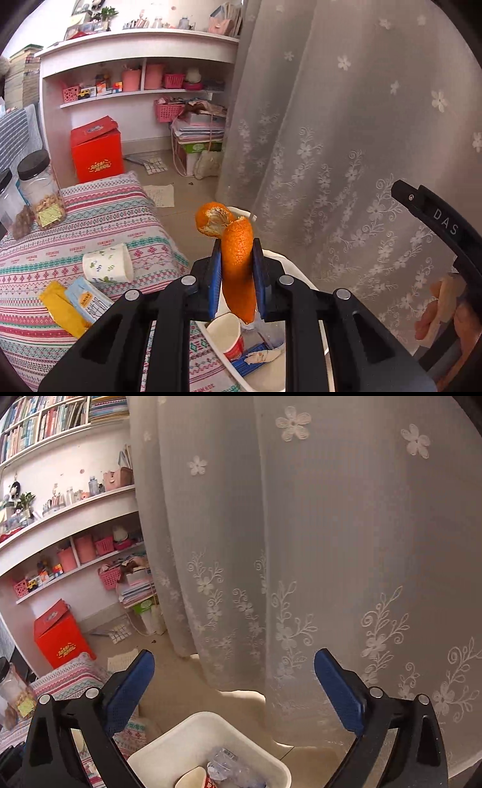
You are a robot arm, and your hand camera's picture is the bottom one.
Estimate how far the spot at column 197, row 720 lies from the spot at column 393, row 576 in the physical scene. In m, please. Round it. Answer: 0.39 meters
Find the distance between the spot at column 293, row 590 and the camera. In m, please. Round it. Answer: 0.22 meters
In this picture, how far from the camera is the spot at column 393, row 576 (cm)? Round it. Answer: 16 centimeters
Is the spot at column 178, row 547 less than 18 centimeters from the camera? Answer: nope
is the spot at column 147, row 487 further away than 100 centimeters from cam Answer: nope
